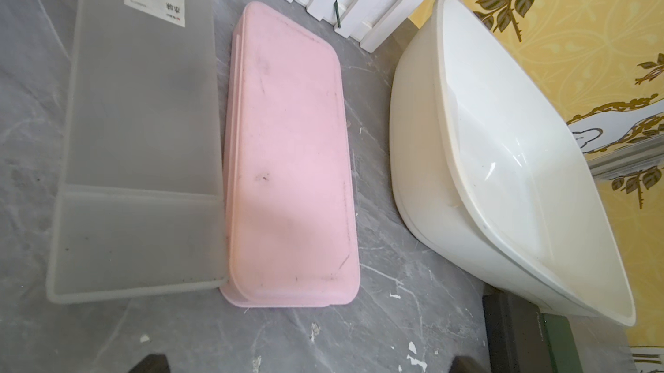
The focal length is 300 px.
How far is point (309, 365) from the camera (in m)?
0.185
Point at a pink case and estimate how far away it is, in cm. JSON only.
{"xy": [291, 155], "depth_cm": 19.0}
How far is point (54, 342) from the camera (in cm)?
12.5
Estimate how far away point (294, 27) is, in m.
0.232
